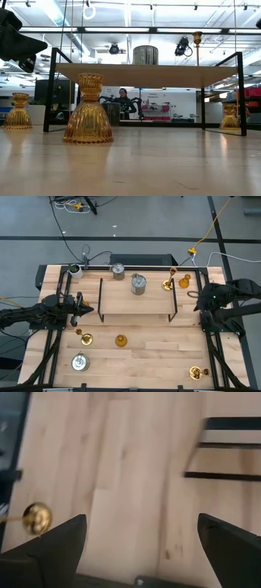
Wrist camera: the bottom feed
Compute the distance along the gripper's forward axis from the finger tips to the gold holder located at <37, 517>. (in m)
0.238

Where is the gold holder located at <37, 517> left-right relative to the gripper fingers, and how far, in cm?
left 20.4

